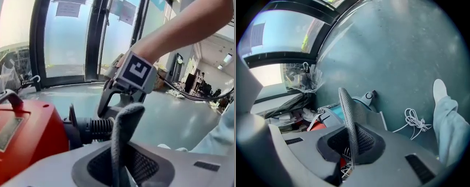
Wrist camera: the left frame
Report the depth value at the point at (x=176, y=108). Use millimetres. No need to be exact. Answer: 1123 mm
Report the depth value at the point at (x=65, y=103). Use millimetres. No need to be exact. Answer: 766 mm
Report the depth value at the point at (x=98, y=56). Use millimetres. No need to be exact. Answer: 1217 mm
